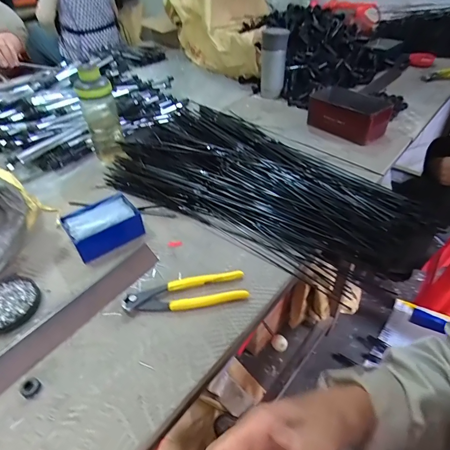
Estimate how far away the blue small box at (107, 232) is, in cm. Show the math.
Edges: (71, 241), (136, 209)
True size ≈ 11.9 cm
Size in the image = √((136 − 71)² + (241 − 209)²) = 72 px
Focal length ≈ 330 px
Distance = focal length × true size ÷ size in the image = 330 × 11.9 ÷ 72 = 54.5 cm
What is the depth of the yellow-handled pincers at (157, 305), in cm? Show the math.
Edges: (123, 310), (244, 290)
True size ≈ 16.4 cm
Size in the image = √((244 − 123)² + (310 − 290)²) = 123 px
Distance = focal length × true size ÷ size in the image = 330 × 16.4 ÷ 123 = 44.0 cm
